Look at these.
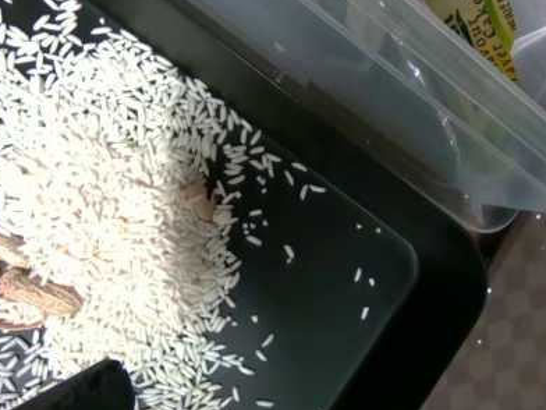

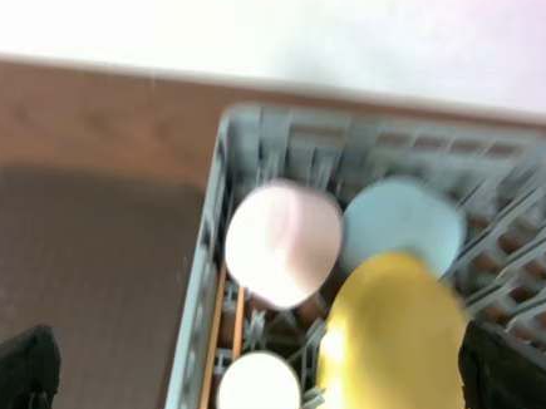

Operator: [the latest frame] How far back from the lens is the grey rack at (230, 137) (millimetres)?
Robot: 427 millimetres
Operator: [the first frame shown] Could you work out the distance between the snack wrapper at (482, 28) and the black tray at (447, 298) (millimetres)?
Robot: 111 millimetres
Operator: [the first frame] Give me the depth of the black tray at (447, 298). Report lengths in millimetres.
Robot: 180 millimetres
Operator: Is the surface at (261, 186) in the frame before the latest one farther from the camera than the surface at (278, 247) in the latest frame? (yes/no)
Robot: no
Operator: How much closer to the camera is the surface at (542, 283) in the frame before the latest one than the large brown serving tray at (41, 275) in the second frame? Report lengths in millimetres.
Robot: 221 millimetres
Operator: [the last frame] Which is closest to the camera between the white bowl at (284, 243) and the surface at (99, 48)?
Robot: the white bowl at (284, 243)
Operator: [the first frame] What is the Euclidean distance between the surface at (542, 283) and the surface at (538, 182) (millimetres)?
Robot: 109 millimetres
